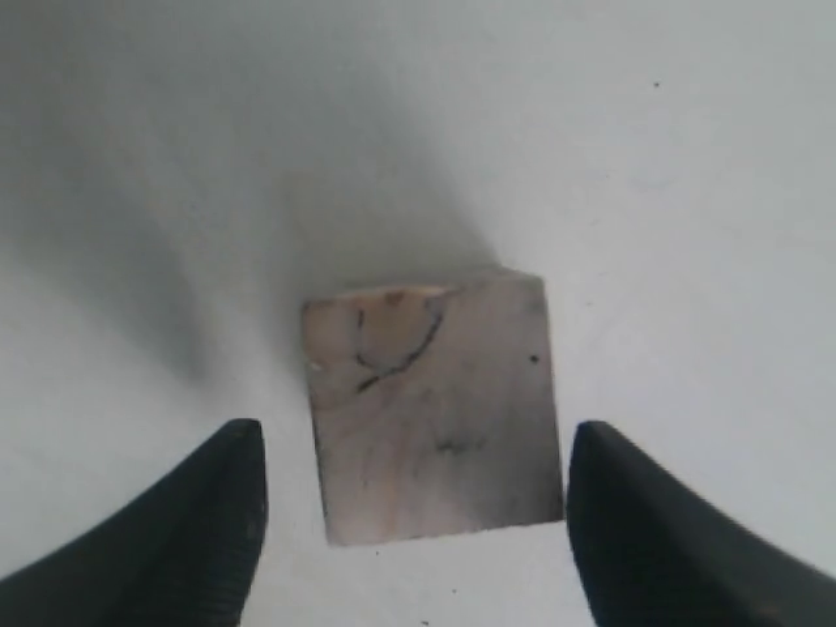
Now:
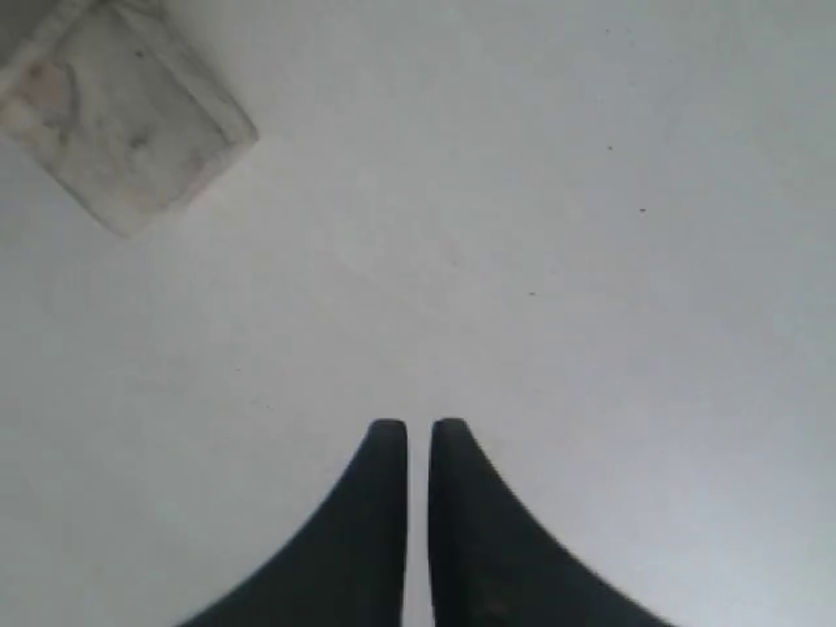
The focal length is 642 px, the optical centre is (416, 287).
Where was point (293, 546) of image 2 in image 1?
on the gripper
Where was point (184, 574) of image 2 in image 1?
out of view
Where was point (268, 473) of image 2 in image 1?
out of view
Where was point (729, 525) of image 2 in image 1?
out of view
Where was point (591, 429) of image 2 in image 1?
out of view
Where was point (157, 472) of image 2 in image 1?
out of view
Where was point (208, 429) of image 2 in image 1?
out of view
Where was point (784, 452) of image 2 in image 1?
out of view
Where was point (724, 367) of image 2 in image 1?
out of view
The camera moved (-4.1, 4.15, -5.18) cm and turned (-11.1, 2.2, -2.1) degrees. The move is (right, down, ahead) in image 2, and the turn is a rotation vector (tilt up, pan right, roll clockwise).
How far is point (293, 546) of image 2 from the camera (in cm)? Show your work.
Same point in image 1: it moves with the camera, so can't triangulate
Depth by eye ≈ 7.7 cm
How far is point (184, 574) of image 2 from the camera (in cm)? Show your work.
Same point in image 1: out of view, so can't triangulate
Depth by eye ≈ 23.7 cm
